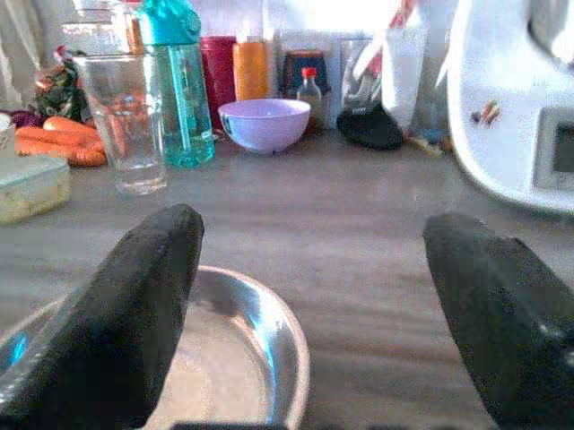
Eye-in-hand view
Operator: How far is the spot at 231,382 from where the picture was taken, in cm?
Robot: Approx. 17.6 cm.
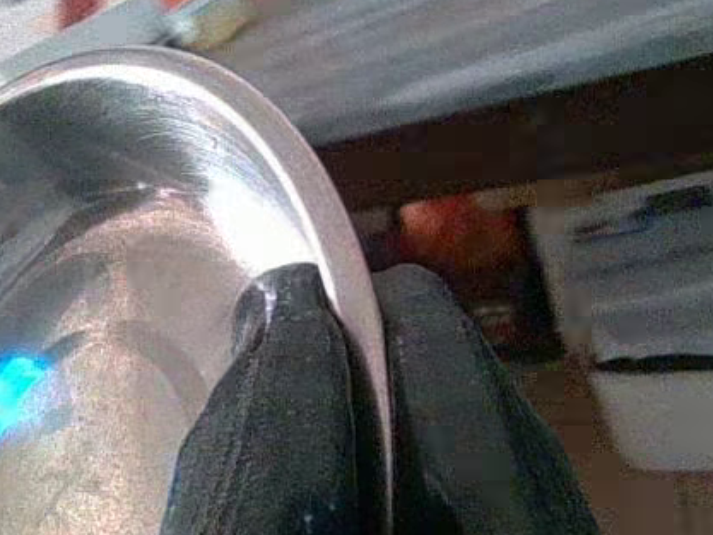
Operator: How far is the spot at 582,45 from where the picture was taken, in cm?
Robot: Approx. 37.5 cm.
